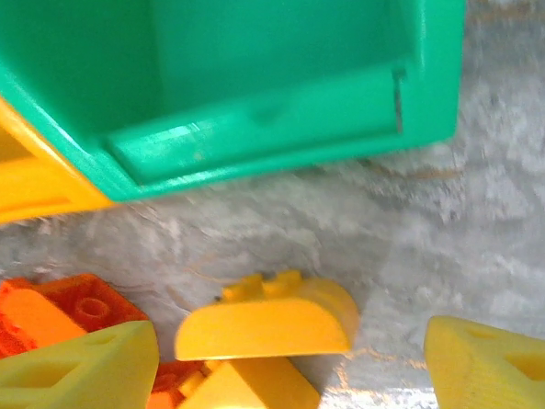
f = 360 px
Give the lateral move that would center the gripper on the green bin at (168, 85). Tell me briefly.
5.4 centimetres to the left or so.
Give the lateral move that would center the gripper on the yellow lego at (255, 389). Tell me briefly.
1.2 centimetres to the left or so.
Would you say the yellow-orange lego at (289, 315) is less than 4.5 centimetres from the gripper's fingertips?
Yes
What's the range from the camera to the green bin? Answer in a sentence.
Its depth is about 16.1 centimetres.
From the fingertips, how far forward (along the gripper axis) is the yellow lego at (255, 389)? Tell me briefly.
Looks like 1.3 centimetres.
I'm the arm. In my wrist camera, how far is the yellow lego at (255, 389) above or below where I'm pointing? Tell me briefly.
Target offset 3.8 centimetres down.
